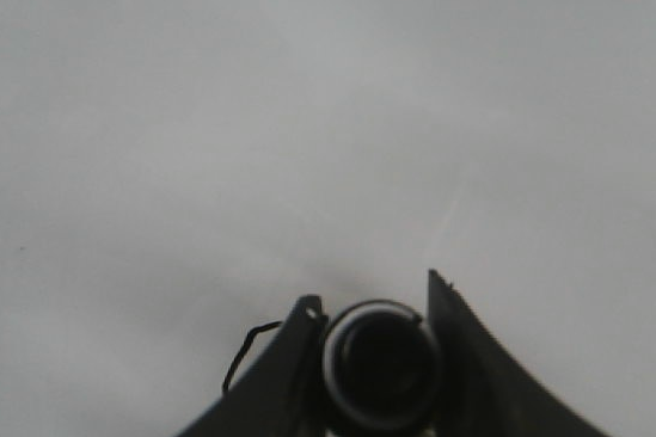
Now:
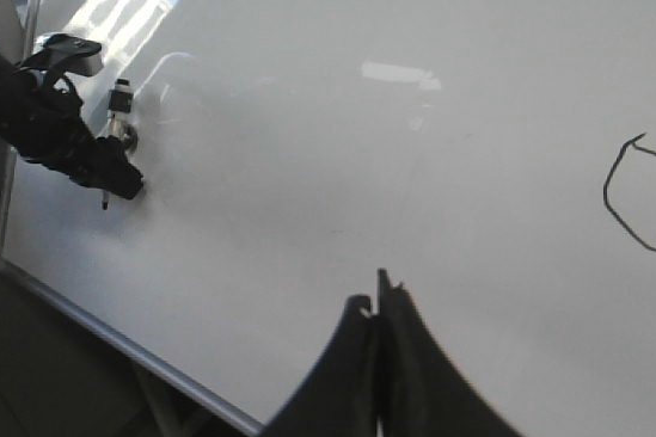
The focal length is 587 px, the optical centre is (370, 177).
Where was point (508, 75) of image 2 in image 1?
[74, 154]
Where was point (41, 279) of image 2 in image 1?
out of view
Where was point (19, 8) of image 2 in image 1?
out of view
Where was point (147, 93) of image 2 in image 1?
out of view
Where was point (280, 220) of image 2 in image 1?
out of view
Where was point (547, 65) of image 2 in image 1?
[136, 152]
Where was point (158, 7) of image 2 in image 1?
out of view
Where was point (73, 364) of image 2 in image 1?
out of view
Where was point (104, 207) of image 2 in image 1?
out of view
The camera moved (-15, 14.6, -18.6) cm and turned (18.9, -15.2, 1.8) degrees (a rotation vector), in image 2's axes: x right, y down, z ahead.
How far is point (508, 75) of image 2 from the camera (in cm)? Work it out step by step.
In image 1: (74, 154)
Lens distortion: small
Without the rotation = (74, 154) rotated by (-18.9, 15.2, -1.8) degrees = (245, 353)
Disparity in y = 353 - 75 = 278 px
Pixels from centre = 353 - 177 = 176 px
Depth = (focal length * move down - pixels from centre * move ahead) / disparity = (587 * 14.6 - 176 * (-18.6)) / 278 = (8570.2 - (-3273.6)) / 278 = 11843.8 / 278 = 42.6 cm
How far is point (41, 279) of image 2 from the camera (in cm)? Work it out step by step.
In image 1: out of view, so can't triangulate
Estimated depth ≈ 76.3 cm
